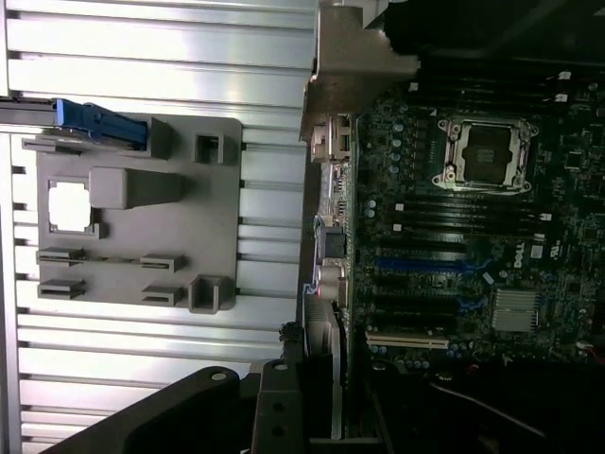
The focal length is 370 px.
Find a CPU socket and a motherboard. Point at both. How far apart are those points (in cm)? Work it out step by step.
CPU socket: pixel (486, 148), depth ≈ 37.2 cm
Motherboard: pixel (475, 193), depth ≈ 37.8 cm
Gap in the image plane ≈ 4.5 cm
Depth gap = 37.8 − 37.2 = 0.6 cm
Straight-line distance = √(gap in the image plane² + depth gap²) = √(4.5² + 0.6²) = 4.5 cm
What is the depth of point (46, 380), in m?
0.436
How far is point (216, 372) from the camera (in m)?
0.105
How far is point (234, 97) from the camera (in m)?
0.390
